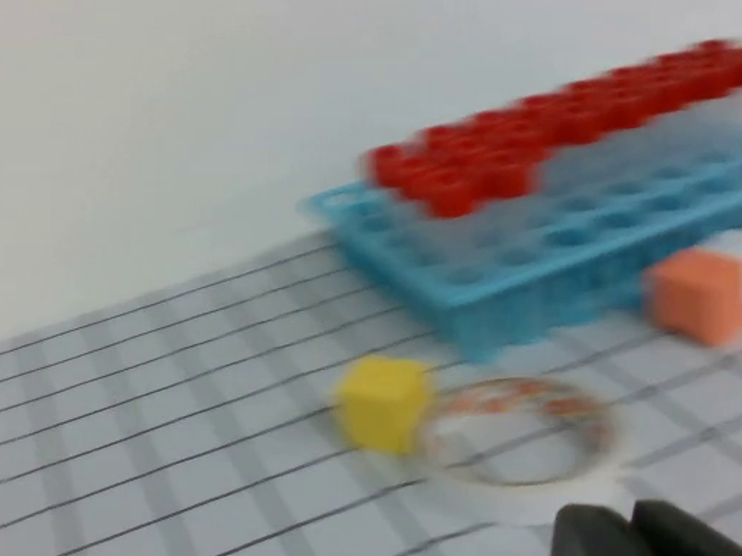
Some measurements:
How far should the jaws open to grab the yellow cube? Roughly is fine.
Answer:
42 mm
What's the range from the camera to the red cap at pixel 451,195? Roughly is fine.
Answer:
435 mm
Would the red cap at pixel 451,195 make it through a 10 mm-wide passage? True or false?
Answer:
false
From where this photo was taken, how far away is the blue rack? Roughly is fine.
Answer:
480 mm
